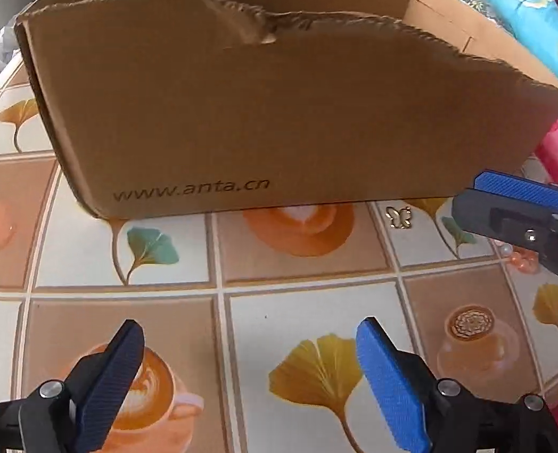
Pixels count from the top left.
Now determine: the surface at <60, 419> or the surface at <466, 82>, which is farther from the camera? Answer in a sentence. The more distant is the surface at <466, 82>.
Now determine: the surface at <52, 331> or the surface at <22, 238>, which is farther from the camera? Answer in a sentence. The more distant is the surface at <22, 238>.
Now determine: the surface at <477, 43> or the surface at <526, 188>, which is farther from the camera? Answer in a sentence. The more distant is the surface at <477, 43>.
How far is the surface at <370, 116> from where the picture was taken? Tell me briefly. Depth: 137 millimetres.
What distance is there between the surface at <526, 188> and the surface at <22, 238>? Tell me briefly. 266 millimetres or so.
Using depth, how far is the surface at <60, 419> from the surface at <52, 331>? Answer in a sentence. My estimate is 83 millimetres.
